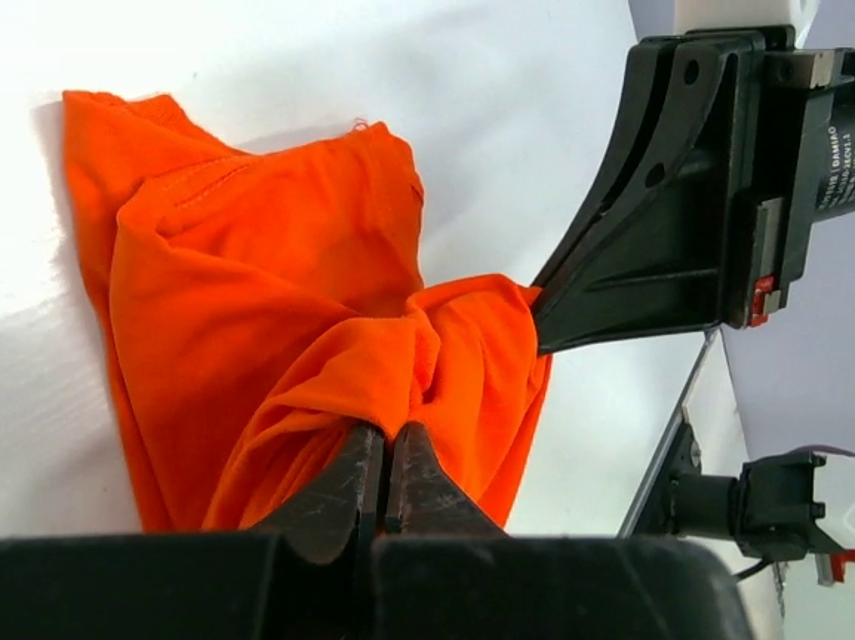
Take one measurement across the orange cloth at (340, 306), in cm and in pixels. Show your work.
Real size ~ 15.1 cm
Edges: (96, 311), (528, 303)
Apparent size = sqrt((528 - 96)**2 + (311 - 303)**2) = 432 px
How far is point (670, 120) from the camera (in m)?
0.195
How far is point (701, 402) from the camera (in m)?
0.697
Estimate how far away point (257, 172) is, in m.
0.231
